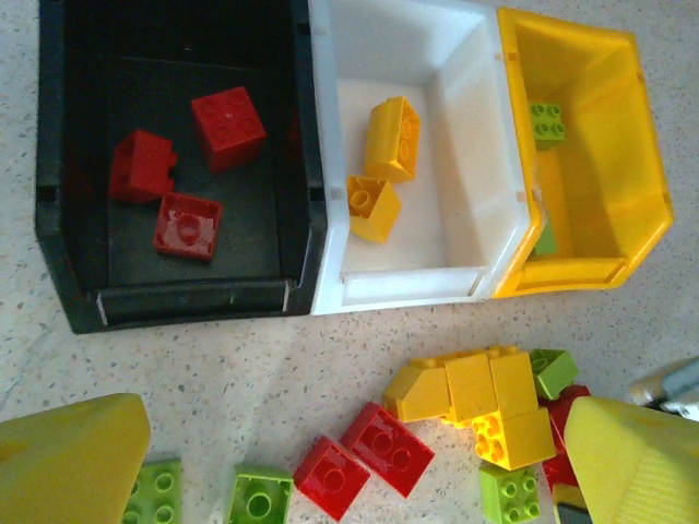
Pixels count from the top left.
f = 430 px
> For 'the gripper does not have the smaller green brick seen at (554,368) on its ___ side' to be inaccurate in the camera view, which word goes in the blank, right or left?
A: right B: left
A
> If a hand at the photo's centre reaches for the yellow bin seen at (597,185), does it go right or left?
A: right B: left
A
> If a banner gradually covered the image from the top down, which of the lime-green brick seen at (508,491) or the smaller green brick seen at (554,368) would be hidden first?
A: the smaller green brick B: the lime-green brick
A
